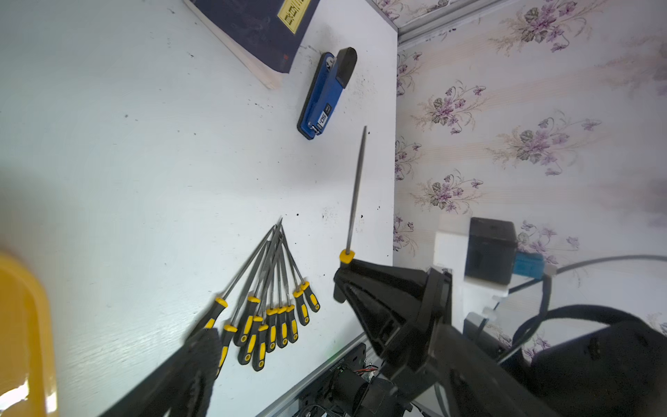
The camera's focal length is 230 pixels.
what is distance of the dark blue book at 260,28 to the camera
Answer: About 31.2 centimetres
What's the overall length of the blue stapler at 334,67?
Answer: About 15.3 centimetres
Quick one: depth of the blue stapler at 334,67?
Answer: About 39.3 centimetres
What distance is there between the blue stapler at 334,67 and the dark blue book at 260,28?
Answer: About 13.0 centimetres
